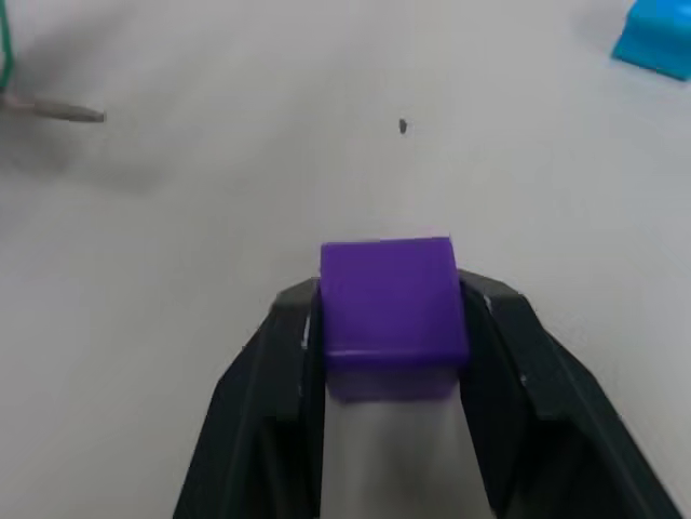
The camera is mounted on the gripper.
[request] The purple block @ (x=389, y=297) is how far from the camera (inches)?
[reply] Around 3.3 inches.
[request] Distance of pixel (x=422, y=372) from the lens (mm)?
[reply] Around 82 millimetres.
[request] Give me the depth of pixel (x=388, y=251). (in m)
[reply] Around 0.088 metres.
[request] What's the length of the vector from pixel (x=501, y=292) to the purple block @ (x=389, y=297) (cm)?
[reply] Around 2.1 centimetres.
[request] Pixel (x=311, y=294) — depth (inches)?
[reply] Around 3.1 inches.
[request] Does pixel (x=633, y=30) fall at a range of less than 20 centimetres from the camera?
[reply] Yes.
